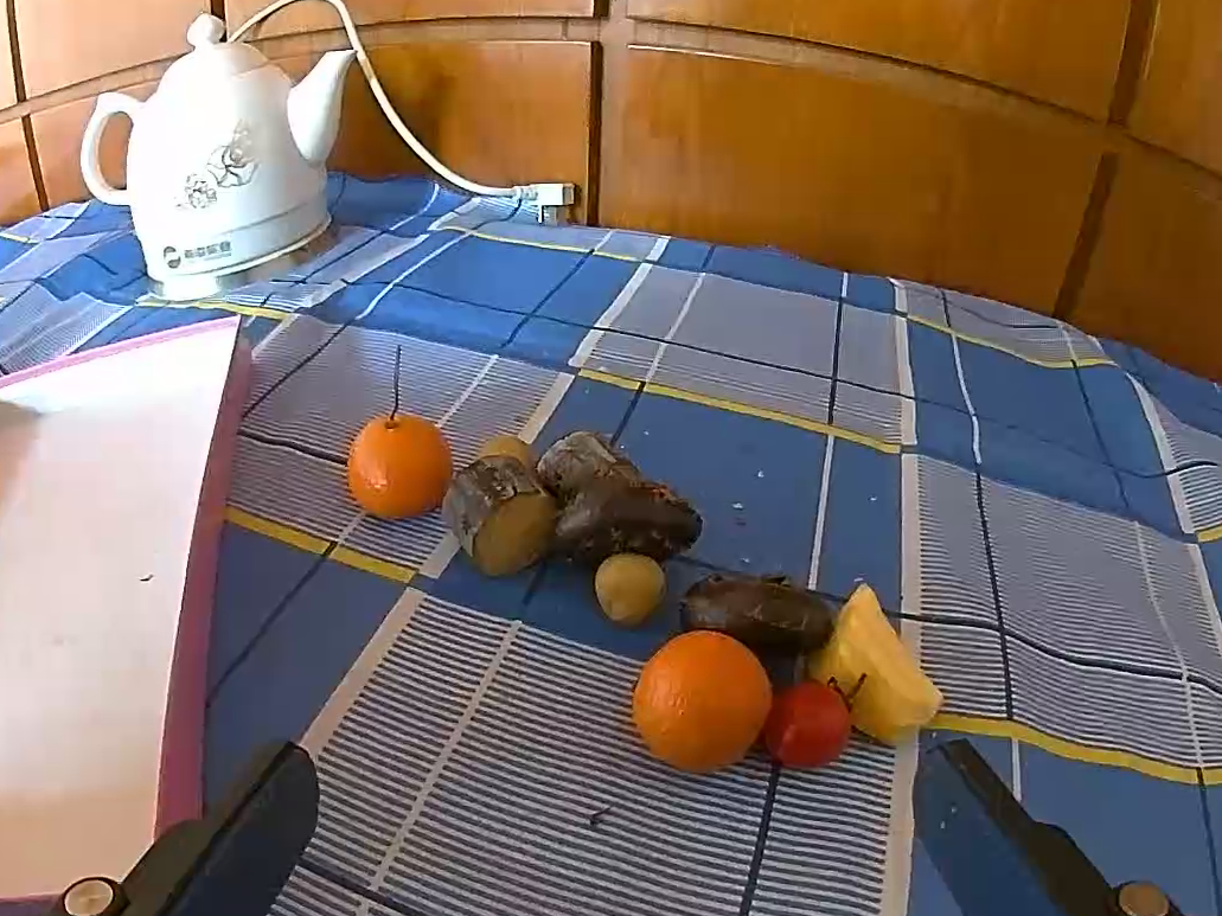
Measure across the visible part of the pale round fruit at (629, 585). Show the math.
Real size ≈ 2.4 cm
Edge pixels: (629, 553), (629, 626)
Apparent size = 626 - 553 = 73 px
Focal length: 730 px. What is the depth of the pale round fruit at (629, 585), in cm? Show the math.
Depth = focal length · real size / apparent size = 730 · 2.4 / 73 = 24.0 cm
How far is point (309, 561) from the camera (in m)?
0.254
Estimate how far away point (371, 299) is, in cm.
40.7
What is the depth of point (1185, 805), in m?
0.189
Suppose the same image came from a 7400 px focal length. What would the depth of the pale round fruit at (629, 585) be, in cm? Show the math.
Depth = focal length · real size / apparent size = 7400 · 2.4 / 73 = 243.3 cm
